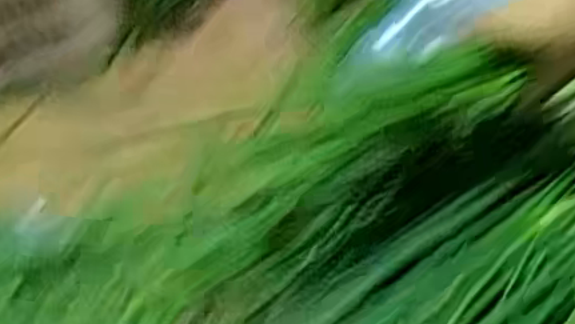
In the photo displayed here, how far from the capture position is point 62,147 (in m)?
1.08

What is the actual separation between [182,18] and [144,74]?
0.301 ft

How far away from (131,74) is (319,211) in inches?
18.40

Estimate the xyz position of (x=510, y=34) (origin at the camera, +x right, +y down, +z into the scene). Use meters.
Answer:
(0.166, -0.096, 0.563)

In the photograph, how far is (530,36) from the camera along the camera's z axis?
1.841 feet

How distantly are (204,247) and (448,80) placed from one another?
0.28 meters

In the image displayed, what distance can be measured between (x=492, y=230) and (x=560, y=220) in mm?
59

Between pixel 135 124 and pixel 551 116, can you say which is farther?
pixel 135 124

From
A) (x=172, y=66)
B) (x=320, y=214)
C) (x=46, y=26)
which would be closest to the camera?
(x=320, y=214)

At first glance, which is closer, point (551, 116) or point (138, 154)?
point (551, 116)

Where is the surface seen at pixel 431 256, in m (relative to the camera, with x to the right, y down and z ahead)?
(0.116, 0.076, 0.613)

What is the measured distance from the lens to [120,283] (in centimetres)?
72.1

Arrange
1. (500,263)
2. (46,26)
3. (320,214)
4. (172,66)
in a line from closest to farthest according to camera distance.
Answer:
1. (500,263)
2. (320,214)
3. (46,26)
4. (172,66)

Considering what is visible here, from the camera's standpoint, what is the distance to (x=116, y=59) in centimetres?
102.4

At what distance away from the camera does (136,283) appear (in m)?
0.72

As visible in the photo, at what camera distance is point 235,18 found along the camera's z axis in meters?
1.07

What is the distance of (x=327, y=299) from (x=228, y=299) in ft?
0.33

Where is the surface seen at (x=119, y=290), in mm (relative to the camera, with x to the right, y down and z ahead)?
(-150, 116, 720)

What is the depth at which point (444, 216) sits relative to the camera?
2.024 ft

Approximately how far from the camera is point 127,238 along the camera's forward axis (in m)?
0.74

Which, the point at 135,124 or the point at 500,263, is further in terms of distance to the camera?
the point at 135,124

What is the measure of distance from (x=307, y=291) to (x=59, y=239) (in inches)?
9.93

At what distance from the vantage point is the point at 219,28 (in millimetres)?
1061
